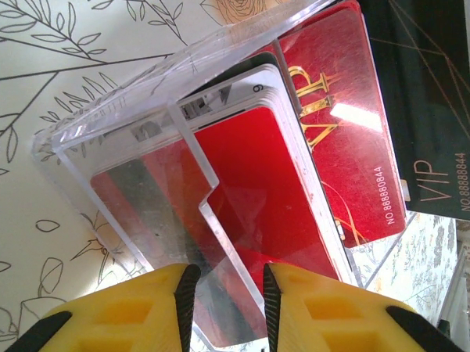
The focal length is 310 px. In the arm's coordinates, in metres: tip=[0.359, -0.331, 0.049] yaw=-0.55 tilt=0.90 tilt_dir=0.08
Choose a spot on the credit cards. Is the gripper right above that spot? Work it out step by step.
Credit cards: at (282, 188)
Spot straight below the gripper: (228, 276)
Gap right in the picture ≈ 0.003 m
Gap up in the picture ≈ 0.028 m
Picture right, in the arm's axes = (cos(yaw), sin(yaw)) = (cos(-0.55), sin(-0.55)) = (0.853, -0.523)
Picture up, in the arm's axes = (-sin(yaw), cos(yaw)) = (0.523, 0.853)
Move = gap right × picture right + gap up × picture up = 0.003 × (0.853, -0.523) + 0.028 × (0.523, 0.853) = (0.017, 0.022) m
Goal = tip + move = (0.359, -0.331) + (0.017, 0.022) = (0.376, -0.309) m
Length of the move = √(0.017² + 0.022²) = 0.028 m
Lined up (within 0.02 m)? 0.028 ≥ 0.02, so no
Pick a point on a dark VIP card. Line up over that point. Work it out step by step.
Dark VIP card: at (431, 94)
Spot straight below the gripper: (228, 276)
Gap right in the picture ≈ 0.038 m
Gap up in the picture ≈ 0.054 m
Picture right, in the arm's axes = (cos(yaw), sin(yaw)) = (cos(-0.55), sin(-0.55)) = (0.853, -0.523)
Picture up, in the arm's axes = (-sin(yaw), cos(yaw)) = (0.523, 0.853)
Move = gap right × picture right + gap up × picture up = 0.038 × (0.853, -0.523) + 0.054 × (0.523, 0.853) = (0.061, 0.026) m
Goal = tip + move = (0.359, -0.331) + (0.061, 0.026) = (0.420, -0.305) m
Length of the move = √(0.061² + 0.026²) = 0.066 m
Lined up to begin with (within 0.02 m)? 0.066 ≥ 0.02, so no
